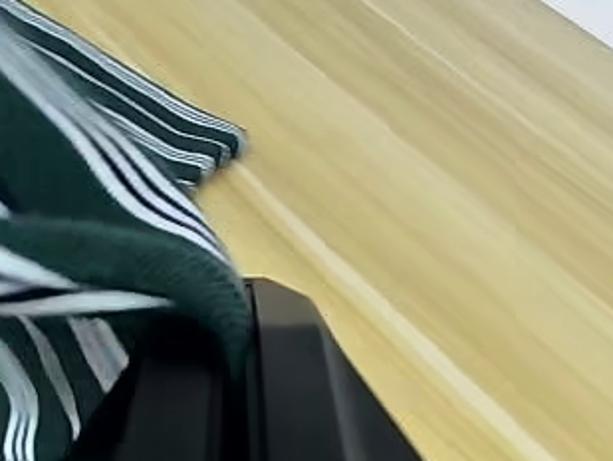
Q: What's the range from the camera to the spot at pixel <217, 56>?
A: 0.329 m
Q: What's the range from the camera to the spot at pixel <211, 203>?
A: 0.257 m
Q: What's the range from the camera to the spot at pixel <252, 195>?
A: 0.270 m
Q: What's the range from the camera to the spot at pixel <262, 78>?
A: 0.329 m
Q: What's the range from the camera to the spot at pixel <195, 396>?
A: 0.065 m
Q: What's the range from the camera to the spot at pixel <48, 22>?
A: 0.282 m
